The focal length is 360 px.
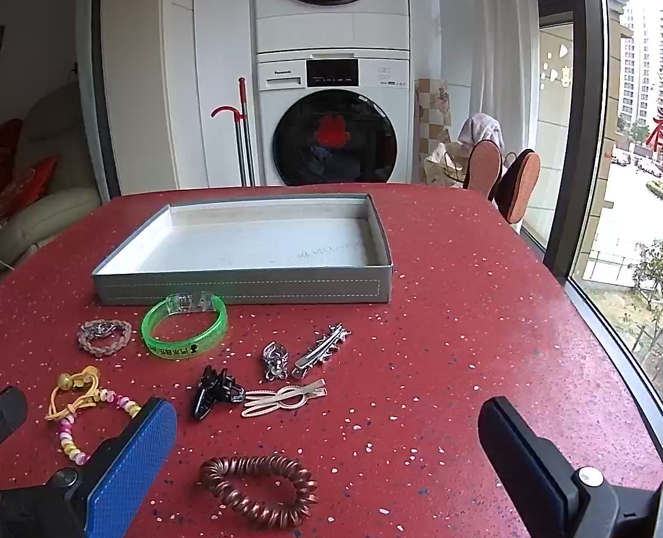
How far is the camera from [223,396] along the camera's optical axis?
0.668 feet

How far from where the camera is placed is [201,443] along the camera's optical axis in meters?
0.184

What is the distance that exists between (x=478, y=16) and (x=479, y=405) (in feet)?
4.554

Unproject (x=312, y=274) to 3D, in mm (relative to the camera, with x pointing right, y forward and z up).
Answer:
(-15, 295, -5)

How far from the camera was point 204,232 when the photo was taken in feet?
1.496

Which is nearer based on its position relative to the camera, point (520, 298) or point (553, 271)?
point (520, 298)

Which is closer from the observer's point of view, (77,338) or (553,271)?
(77,338)

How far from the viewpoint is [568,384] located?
0.212m

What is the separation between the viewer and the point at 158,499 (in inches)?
5.78

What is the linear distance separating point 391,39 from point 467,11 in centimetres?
37.1

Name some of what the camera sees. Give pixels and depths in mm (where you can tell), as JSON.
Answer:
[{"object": "grey tray", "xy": [243, 290], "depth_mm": 304}, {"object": "brown spiral hair tie", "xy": [258, 490]}, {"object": "green bracelet", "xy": [184, 327]}, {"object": "pink-yellow bead bracelet", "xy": [71, 437]}, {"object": "beige clip", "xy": [283, 398], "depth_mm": 214}, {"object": "braided beige bracelet", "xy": [104, 335]}]

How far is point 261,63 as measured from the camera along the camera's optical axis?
1218 mm

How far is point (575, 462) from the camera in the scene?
156 millimetres

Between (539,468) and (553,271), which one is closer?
(539,468)

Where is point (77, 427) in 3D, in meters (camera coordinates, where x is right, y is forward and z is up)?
(-0.176, 0.182, -0.105)

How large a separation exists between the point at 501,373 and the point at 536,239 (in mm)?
1307

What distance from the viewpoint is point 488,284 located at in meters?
0.335

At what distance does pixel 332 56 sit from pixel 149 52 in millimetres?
666
